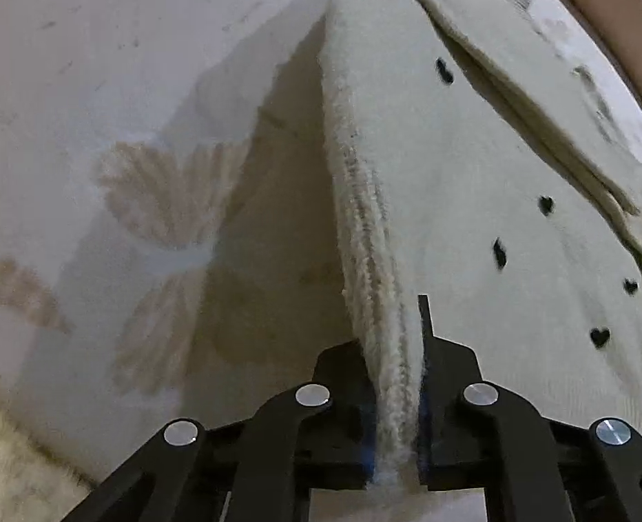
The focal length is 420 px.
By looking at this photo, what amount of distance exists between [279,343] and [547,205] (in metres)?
0.26

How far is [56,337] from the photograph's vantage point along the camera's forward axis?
0.463 ft

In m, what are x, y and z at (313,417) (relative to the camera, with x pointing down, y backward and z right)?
(0.030, -0.078, -0.002)

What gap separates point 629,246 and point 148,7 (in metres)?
0.50

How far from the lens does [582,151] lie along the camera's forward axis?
0.35m

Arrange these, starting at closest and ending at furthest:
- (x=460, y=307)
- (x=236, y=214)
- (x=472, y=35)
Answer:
(x=236, y=214) < (x=460, y=307) < (x=472, y=35)

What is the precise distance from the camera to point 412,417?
3.25 inches

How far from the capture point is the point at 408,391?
8.6cm

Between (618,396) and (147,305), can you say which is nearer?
(147,305)

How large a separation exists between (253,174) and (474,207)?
0.491ft

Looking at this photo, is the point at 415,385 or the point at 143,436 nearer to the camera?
the point at 415,385

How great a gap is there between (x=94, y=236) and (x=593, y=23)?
904 millimetres

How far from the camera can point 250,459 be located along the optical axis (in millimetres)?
67

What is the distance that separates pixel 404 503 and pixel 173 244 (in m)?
0.17

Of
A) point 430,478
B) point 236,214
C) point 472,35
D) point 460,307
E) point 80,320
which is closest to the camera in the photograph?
point 430,478

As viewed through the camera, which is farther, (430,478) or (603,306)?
(603,306)

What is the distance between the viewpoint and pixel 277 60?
22.2 cm

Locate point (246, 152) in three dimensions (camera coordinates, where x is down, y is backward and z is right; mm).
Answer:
(-51, -201, -37)

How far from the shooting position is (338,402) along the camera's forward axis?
0.08 metres

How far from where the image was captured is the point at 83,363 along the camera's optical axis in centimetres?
14.5

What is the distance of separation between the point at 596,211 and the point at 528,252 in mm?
159

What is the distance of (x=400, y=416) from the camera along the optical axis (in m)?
0.08

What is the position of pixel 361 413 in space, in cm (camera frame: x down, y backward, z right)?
(3.0, -8.0, 0.7)
